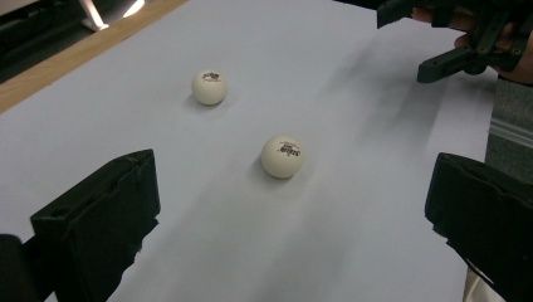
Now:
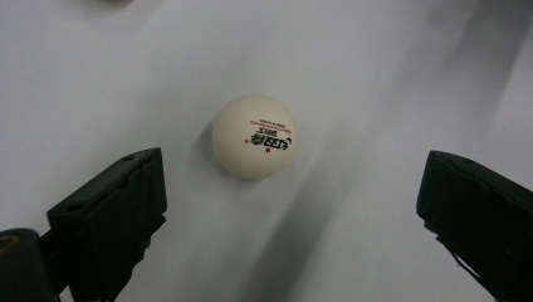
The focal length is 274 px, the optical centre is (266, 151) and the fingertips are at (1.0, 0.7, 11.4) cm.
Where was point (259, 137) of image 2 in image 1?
[284, 148]
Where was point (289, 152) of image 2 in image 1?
[300, 159]
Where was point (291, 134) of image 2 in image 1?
[299, 149]
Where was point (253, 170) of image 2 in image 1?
[281, 166]
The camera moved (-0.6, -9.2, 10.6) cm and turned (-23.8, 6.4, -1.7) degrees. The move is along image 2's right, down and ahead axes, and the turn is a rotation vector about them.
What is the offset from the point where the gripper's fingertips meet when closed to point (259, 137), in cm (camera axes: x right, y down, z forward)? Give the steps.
Match in image 1: (284, 148)
Lens distortion: small
With the camera's turn undone = (284, 148) rotated by (23.8, -6.4, 1.7) degrees = (255, 27)
Disparity in y = 27 - 137 = -110 px
Pixels from centre = 27 - 151 = -124 px
Depth = (focal length * move down - pixels from centre * move ahead) / disparity = (274 * (-9.2) - (-124) * 10.6) / (-110) = (-2520.8 - (-1314.4)) / (-110) = -1206.4 / (-110) = 11.0 cm
Right of the camera = (x - centre x) * depth / focal length = (259 - 266) * 11.0 / 274 = -0.3 cm
Down from the camera = (y - centre y) * depth / focal length = (137 - 151) * 11.0 / 274 = -0.6 cm
Offset = (right, down, depth) - fingertips = (-0.3, -0.6, 11.0) - (1.0, 0.7, 11.4) = (-1.3, -1.3, -0.4) cm
Between the fingers? maybe
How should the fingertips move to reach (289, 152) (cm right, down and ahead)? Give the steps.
Match in image 1: (300, 159)
Lens distortion: small
With the camera's turn undone = (300, 159) rotated by (23.8, -6.4, 1.7) degrees = (272, 41)
Disparity in y = 41 - 152 = -111 px
Pixels from centre = 41 - 151 = -110 px
Depth = (focal length * move down - pixels from centre * move ahead) / disparity = (274 * (-9.2) - (-110) * 10.6) / (-111) = (-2520.8 - (-1166)) / (-111) = -1354.8 / (-111) = 12.2 cm
Right of the camera = (x - centre x) * depth / focal length = (289 - 266) * 12.2 / 274 = 1.0 cm
Down from the camera = (y - centre y) * depth / focal length = (152 - 151) * 12.2 / 274 = 0.0 cm
Offset = (right, down, depth) - fingertips = (1.0, 0.0, 12.2) - (1.0, 0.7, 11.4) = (0.0, -0.7, 0.8) cm
Between the fingers? maybe
